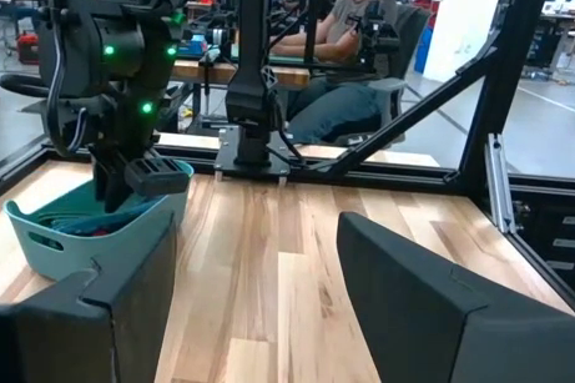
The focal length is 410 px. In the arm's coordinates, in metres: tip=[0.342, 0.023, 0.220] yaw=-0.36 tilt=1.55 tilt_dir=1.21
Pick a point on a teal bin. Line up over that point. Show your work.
Teal bin: at (60, 252)
Where the gripper would land: below the image
Offset right in the image ≈ -0.170 m
Offset up in the image ≈ 0.238 m
Image right, in the arm's axes = (cos(yaw), sin(yaw)) = (cos(-0.36), sin(-0.36)) = (0.936, -0.352)
Image up, in the arm's axes = (-sin(yaw), cos(yaw)) = (0.352, 0.936)
Move = offset right × image right + offset up × image up = -0.170 × (0.936, -0.352) + 0.238 × (0.352, 0.936) = (-0.075, 0.283) m
Target = tip + move = (0.342, 0.023) + (-0.075, 0.283) = (0.267, 0.306) m
Distance to move = √((-0.075)² + 0.283²) = 0.293 m
Lined up to begin with (within 0.02 m)? 0.293 ≥ 0.02, so no
